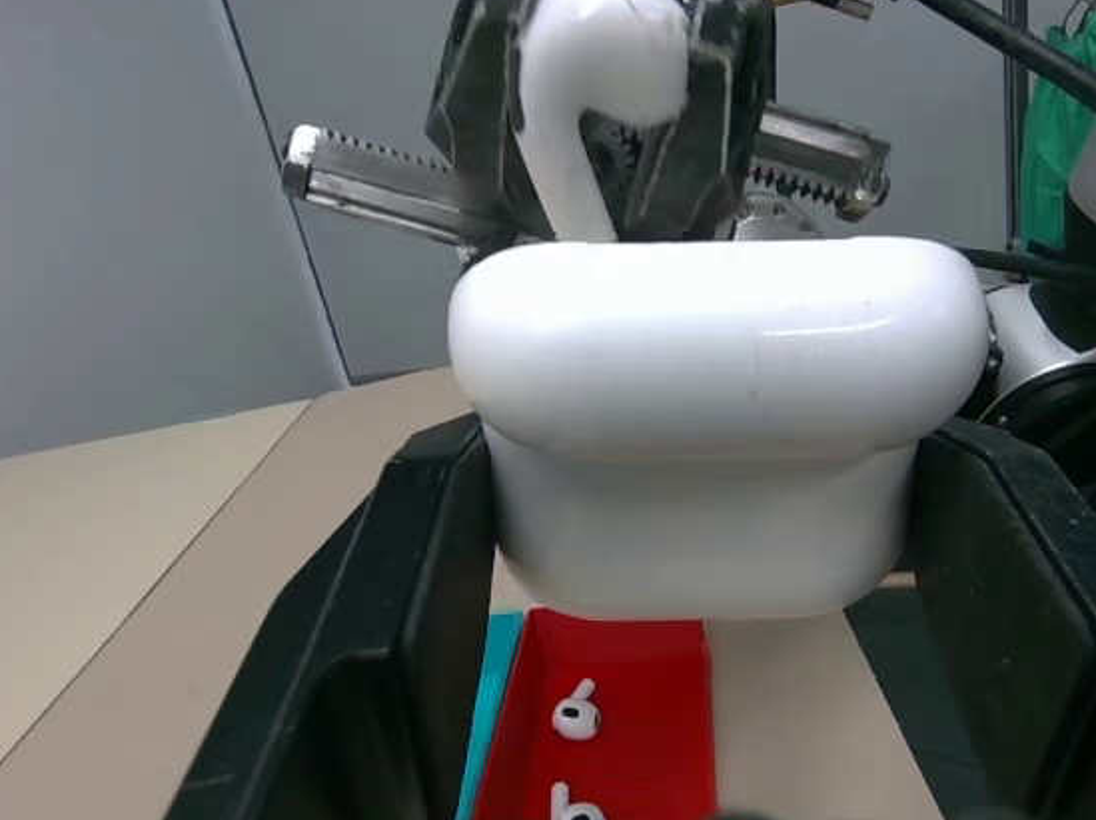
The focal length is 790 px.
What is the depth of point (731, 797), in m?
0.261
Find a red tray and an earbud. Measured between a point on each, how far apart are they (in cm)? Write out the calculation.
Red tray: pixel (647, 769), depth ≈ 27.7 cm
Earbud: pixel (575, 719), depth ≈ 29.3 cm
Gap in the image plane ≈ 2.9 cm
Depth gap = 29.3 - 27.7 = 1.6 cm
Total distance = sqrt(gap in the image plane^2 + depth gap^2) = sqrt(2.9^2 + 1.6^2) = 3.3 cm
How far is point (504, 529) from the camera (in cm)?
9.4
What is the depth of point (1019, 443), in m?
0.081
